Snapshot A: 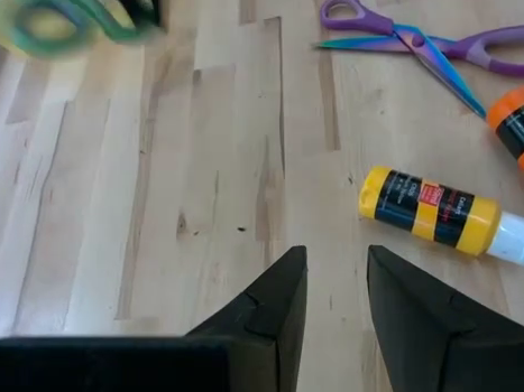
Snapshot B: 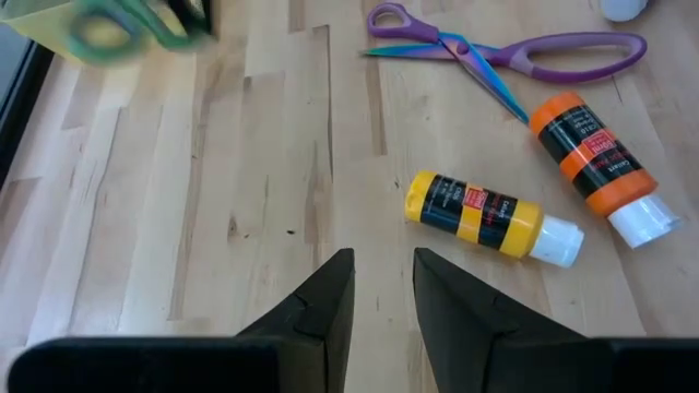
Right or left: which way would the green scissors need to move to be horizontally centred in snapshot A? right
